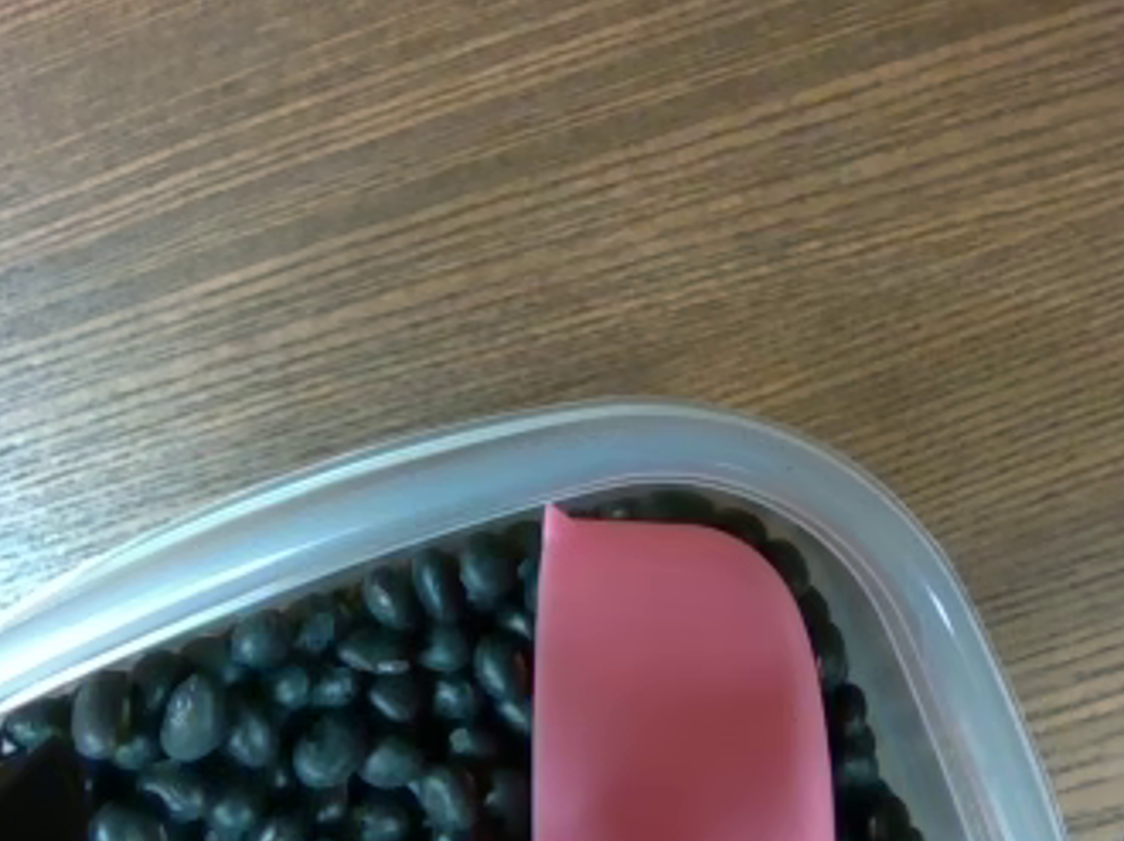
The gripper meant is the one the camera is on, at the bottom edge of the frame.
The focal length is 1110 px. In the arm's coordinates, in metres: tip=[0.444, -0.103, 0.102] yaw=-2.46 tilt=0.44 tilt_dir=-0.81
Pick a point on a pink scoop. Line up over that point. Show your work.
Pink scoop: at (682, 750)
Going straight down, the gripper lands at: (634, 701)
Gap right in the image ≈ 0.006 m
Gap up in the image ≈ -0.006 m
Image right, in the arm's axes = (cos(yaw), sin(yaw)) = (cos(-2.46), sin(-2.46)) = (-0.777, -0.630)
Image up, in the arm's axes = (-sin(yaw), cos(yaw)) = (0.630, -0.777)
Move = gap right × image right + gap up × image up = 0.006 × (-0.777, -0.630) + (-0.006) × (0.630, -0.777) = (-0.008, 0.001) m
Goal = tip + move = (0.444, -0.103) + (-0.008, 0.001) = (0.436, -0.102) m
Length of the move = √((-0.008)² + 0.001²) = 0.008 m
Lined up already (within 0.02 m)? 0.008 < 0.02, so yes
